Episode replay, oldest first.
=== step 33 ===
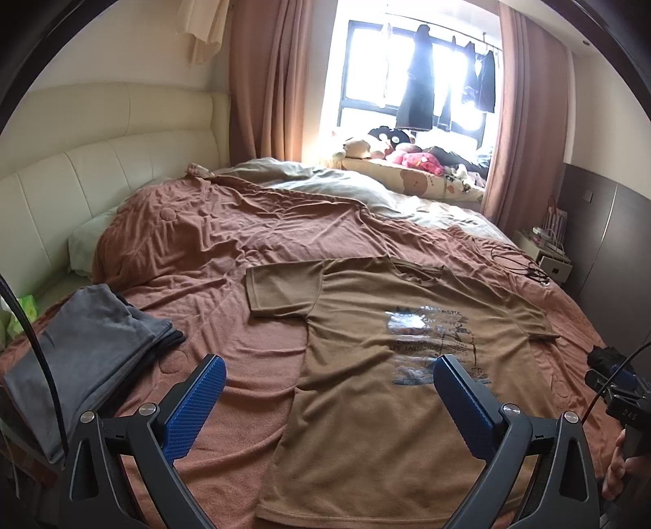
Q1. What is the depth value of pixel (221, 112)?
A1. 131.3 centimetres.

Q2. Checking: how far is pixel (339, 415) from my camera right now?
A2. 30.9 centimetres.

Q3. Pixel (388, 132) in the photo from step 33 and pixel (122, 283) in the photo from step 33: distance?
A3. 227.4 centimetres.

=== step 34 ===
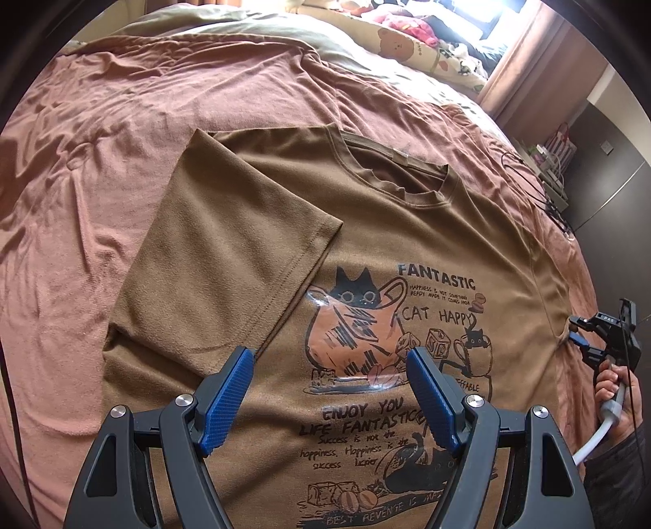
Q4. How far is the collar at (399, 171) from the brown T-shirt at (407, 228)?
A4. 8.4 centimetres.

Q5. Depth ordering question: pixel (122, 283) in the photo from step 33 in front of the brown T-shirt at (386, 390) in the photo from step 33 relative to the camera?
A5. No.

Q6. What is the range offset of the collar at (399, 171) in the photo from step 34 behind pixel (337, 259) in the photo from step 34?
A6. 6.2 centimetres.

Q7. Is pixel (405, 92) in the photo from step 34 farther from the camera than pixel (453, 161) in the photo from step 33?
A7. No.

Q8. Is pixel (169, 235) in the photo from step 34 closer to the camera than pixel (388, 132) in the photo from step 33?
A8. Yes.

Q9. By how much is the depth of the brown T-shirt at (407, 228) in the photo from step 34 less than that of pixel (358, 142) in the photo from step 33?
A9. 125.8 centimetres.

